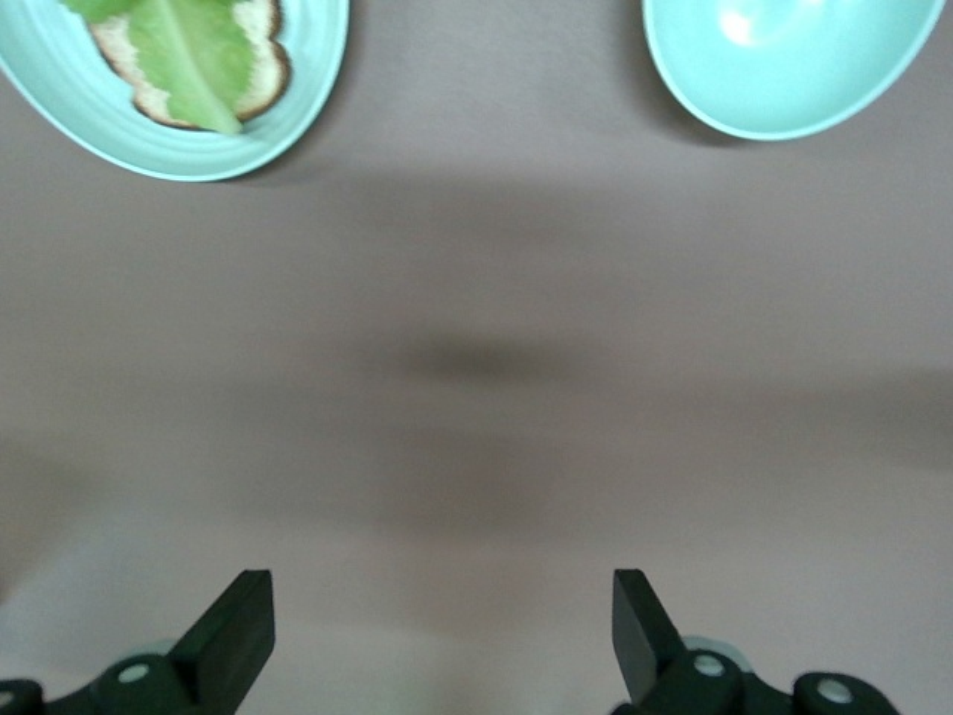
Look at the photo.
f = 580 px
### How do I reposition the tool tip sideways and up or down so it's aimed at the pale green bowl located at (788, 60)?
right by 175 mm, up by 212 mm

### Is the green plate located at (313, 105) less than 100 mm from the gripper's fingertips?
no

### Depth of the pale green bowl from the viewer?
about 307 mm

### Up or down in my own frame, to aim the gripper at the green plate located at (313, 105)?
up

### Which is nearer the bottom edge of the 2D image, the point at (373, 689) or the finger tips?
the point at (373, 689)

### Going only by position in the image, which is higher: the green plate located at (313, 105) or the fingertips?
the green plate located at (313, 105)

